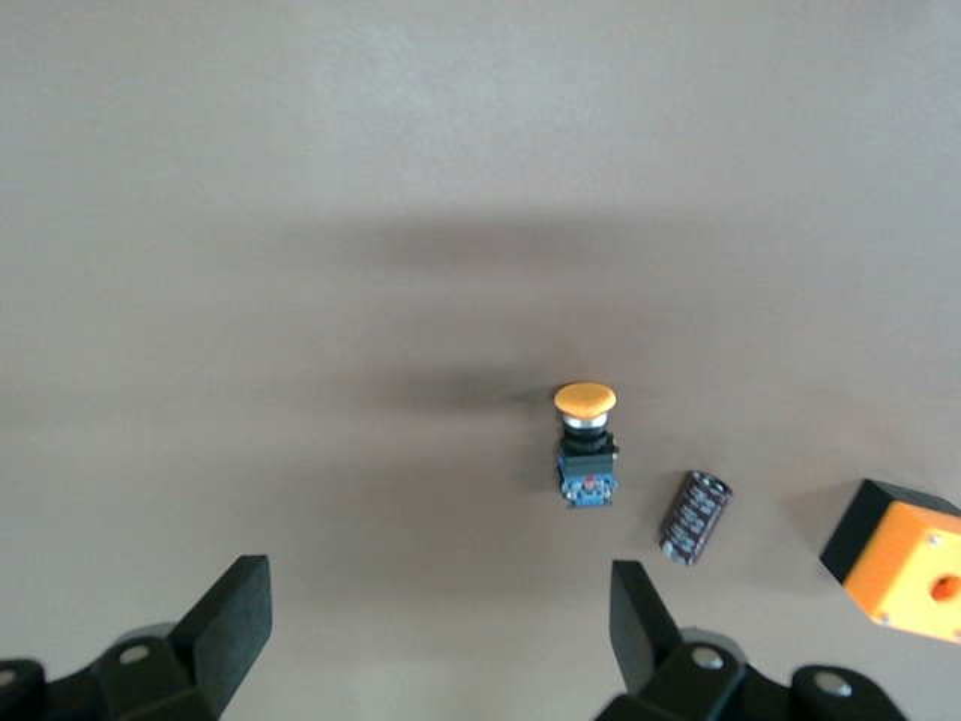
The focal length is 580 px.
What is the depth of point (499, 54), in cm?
32.4
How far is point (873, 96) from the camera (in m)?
0.336
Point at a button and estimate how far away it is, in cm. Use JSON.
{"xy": [586, 442], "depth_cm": 37.5}
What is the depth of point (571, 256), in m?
0.362
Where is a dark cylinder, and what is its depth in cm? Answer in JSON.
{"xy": [694, 518], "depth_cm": 40.0}
